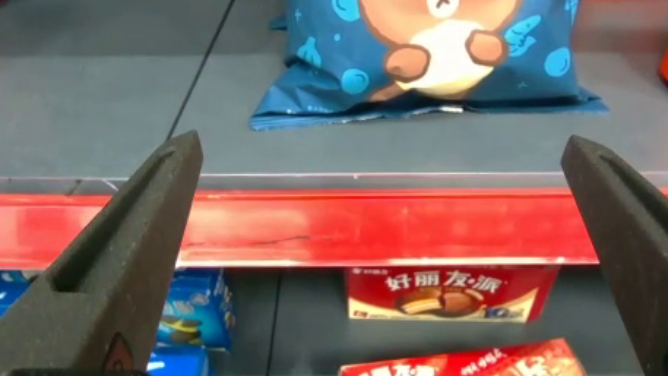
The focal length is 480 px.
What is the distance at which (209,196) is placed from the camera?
23.9cm

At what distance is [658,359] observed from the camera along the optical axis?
86 mm

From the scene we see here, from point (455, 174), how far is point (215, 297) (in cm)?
35.0

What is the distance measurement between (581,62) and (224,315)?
421mm

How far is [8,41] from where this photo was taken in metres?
0.371

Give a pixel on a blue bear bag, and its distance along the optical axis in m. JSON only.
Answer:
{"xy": [434, 9], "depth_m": 0.232}

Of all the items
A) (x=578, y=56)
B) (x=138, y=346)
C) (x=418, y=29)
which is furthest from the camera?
(x=578, y=56)

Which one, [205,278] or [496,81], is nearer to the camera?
[496,81]

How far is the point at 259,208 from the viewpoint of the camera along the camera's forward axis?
24.0 centimetres

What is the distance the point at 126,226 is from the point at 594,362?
0.582 m

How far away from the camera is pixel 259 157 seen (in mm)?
254

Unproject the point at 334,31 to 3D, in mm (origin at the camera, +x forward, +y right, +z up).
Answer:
(243, 0, 80)

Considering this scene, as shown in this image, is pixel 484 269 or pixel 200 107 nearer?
pixel 200 107

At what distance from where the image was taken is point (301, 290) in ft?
1.968

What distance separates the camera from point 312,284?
606 millimetres

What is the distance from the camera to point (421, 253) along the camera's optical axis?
247 mm

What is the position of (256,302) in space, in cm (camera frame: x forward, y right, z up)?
(59.2, -9.3, -13.8)

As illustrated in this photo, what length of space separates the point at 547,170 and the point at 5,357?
22.7 cm
